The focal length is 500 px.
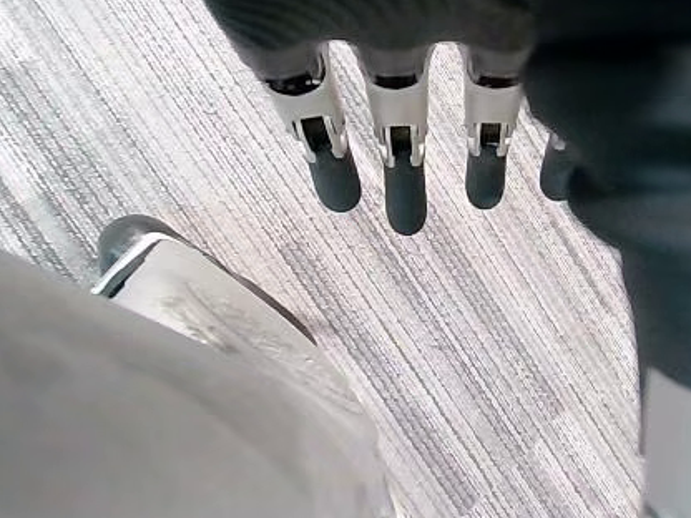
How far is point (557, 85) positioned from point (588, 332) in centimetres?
53.0

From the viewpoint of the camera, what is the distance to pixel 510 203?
523 mm

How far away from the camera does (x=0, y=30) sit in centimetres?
46.3

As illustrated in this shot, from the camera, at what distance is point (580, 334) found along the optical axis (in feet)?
1.677

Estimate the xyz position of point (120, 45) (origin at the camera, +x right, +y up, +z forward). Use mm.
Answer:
(-187, 180, 479)

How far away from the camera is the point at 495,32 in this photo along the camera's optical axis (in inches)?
2.54

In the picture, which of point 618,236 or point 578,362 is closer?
point 618,236

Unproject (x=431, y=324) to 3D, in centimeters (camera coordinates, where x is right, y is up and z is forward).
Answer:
(8.4, -6.4, 47.9)

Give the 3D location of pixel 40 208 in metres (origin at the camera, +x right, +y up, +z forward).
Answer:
(-0.235, 0.038, 0.441)

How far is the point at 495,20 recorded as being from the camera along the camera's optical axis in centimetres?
6.3

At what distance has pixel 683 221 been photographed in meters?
0.050

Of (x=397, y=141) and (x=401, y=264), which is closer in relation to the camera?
(x=397, y=141)

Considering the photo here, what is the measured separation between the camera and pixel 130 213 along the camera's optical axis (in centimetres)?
45.1

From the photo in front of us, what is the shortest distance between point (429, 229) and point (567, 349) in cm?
19.9

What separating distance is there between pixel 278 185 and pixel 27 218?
19.2cm

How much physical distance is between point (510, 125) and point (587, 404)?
17.88 inches

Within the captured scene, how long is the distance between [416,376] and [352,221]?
0.523 feet

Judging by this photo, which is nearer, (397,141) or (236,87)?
(397,141)

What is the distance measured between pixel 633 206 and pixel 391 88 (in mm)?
67

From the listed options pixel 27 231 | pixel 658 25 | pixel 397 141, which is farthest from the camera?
pixel 27 231

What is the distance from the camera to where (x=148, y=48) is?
483 mm

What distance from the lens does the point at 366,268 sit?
0.478 metres

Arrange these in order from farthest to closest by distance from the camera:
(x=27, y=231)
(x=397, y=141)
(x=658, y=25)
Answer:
(x=27, y=231) → (x=397, y=141) → (x=658, y=25)
